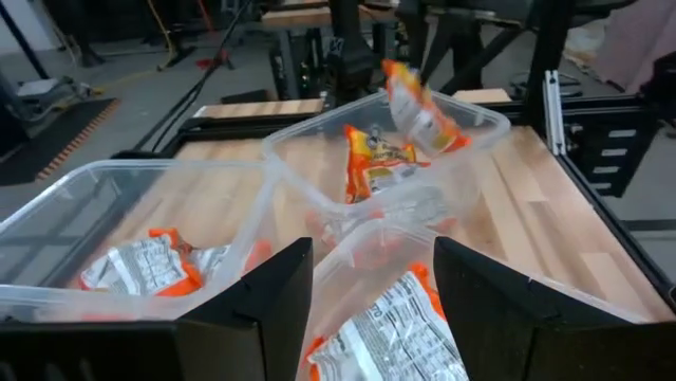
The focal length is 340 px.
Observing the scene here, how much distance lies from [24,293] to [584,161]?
88.4cm

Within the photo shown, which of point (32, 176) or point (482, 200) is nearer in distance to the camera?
point (482, 200)

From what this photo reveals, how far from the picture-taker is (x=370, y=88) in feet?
2.184

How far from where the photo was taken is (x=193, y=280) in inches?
13.42

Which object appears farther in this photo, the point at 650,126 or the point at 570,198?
the point at 650,126

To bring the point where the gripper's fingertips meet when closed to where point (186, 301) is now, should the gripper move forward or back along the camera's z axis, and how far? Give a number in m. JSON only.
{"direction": "forward", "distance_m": 0.133}

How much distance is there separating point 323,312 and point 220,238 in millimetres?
314

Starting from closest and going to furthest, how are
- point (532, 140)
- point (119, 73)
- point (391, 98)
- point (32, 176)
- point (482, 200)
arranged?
point (391, 98) → point (482, 200) → point (532, 140) → point (32, 176) → point (119, 73)

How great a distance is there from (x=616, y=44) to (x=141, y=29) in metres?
5.241

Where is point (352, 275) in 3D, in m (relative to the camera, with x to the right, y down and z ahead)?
(0.009, 0.067, 0.279)

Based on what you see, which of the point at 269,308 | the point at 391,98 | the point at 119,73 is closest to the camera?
the point at 269,308

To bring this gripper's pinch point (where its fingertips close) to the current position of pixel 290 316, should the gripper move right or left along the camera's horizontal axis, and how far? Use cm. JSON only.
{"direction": "left", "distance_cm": 2.2}

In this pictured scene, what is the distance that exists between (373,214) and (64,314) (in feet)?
0.812

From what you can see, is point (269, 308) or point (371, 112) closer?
point (269, 308)

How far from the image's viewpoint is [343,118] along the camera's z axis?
1.550 feet

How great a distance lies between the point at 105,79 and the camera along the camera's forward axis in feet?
13.495

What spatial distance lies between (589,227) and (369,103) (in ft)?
1.121

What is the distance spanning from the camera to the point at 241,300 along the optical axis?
0.066 meters

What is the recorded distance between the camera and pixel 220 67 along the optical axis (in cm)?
388.9

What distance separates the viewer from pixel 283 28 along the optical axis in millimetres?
1892

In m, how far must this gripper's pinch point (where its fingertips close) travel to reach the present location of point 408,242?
0.177

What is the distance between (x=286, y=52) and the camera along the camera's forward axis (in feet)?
6.662

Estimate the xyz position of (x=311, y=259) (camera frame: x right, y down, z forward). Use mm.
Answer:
(-9, 19, 98)

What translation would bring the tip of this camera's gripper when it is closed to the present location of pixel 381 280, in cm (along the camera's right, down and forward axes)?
(2.6, 5.8, 19.3)

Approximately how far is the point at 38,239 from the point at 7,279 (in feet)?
0.146

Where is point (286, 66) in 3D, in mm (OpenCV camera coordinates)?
(-335, -785, 2103)

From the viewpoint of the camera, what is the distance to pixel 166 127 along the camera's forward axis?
297.5cm
